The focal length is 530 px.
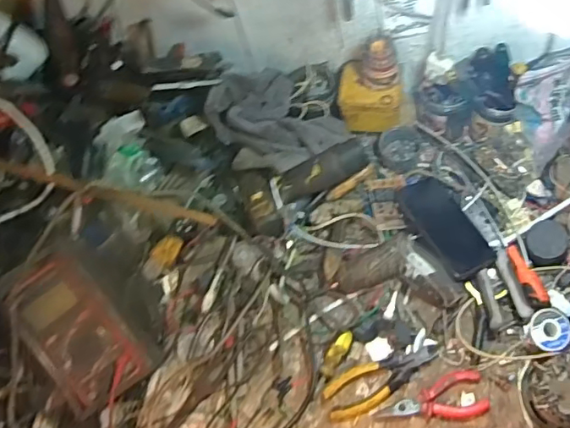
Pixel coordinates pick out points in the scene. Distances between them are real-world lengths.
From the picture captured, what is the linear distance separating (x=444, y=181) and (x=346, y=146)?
180 millimetres

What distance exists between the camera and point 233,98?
2.815 ft

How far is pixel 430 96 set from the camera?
30.74 inches

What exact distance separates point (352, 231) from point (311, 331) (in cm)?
16.4

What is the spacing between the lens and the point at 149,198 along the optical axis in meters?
0.819

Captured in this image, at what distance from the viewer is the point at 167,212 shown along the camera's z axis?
0.832m

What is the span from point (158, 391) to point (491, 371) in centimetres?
43.9

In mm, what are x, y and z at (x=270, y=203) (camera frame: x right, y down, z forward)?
(-14, -18, 794)

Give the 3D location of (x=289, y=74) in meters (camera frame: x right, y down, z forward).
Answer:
(0.014, -0.237, 0.904)

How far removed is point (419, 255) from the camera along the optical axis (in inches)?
28.20

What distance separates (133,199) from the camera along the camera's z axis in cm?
80.7

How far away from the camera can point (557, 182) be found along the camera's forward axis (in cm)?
76.6

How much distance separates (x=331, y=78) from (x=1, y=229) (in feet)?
1.676

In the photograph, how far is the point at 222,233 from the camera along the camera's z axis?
864 mm

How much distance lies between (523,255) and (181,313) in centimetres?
49.8

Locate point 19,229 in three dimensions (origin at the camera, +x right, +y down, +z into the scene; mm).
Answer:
(-344, 16, 824)

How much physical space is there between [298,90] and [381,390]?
46.9cm

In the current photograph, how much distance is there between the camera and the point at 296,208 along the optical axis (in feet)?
2.633
